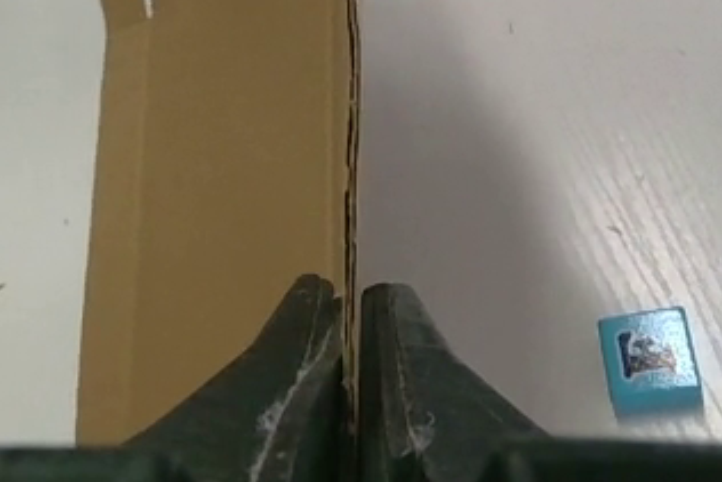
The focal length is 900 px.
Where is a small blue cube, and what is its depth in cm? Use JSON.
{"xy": [652, 368], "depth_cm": 29.1}
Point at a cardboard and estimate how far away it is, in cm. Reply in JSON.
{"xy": [229, 94], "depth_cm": 35.4}
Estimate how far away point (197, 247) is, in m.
0.344
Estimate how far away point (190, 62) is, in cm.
37.7
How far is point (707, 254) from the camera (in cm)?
31.9
